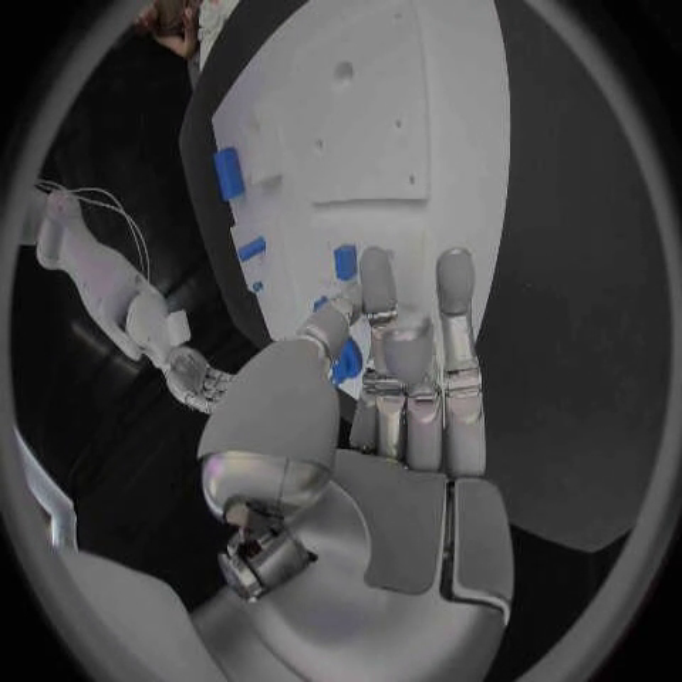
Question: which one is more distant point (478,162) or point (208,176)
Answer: Point (208,176), I'd say.

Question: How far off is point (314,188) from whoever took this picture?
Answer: 0.153 meters.

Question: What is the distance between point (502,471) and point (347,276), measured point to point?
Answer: roughly 0.262 meters

